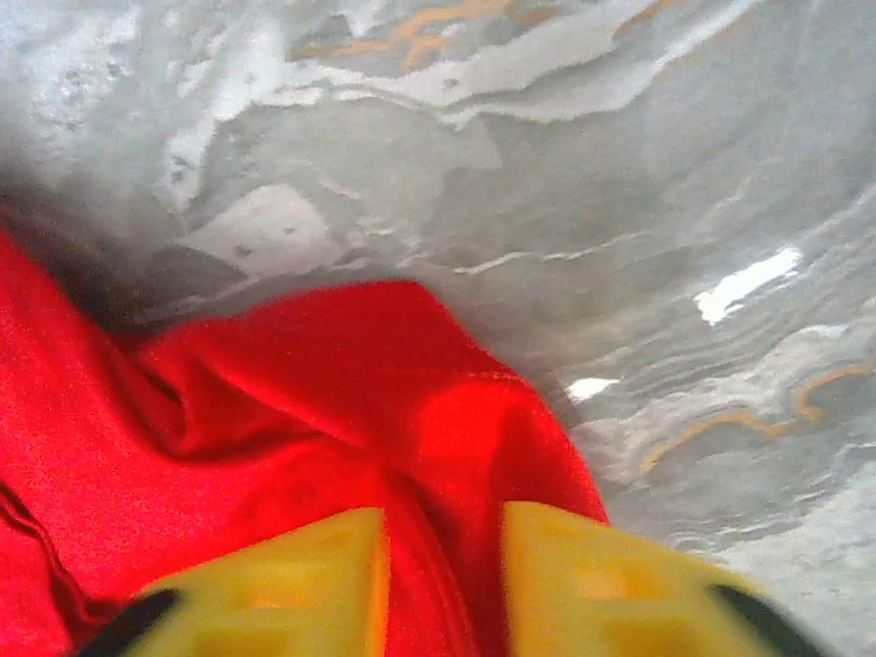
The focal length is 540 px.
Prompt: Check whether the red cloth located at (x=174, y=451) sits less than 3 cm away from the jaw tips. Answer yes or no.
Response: no

